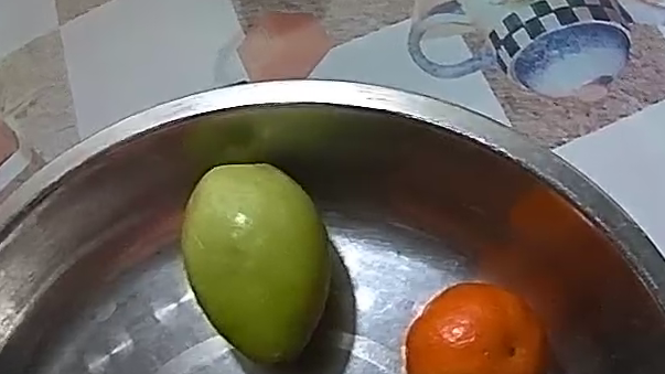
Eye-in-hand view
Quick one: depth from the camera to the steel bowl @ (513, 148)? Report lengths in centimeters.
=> Approximately 16.5 cm.
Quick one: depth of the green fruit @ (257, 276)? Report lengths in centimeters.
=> Approximately 16.8 cm.
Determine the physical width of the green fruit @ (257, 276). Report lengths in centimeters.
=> Somewhere near 3.8 cm.
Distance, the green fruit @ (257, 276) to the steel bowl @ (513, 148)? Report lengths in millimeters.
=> roughly 72 mm
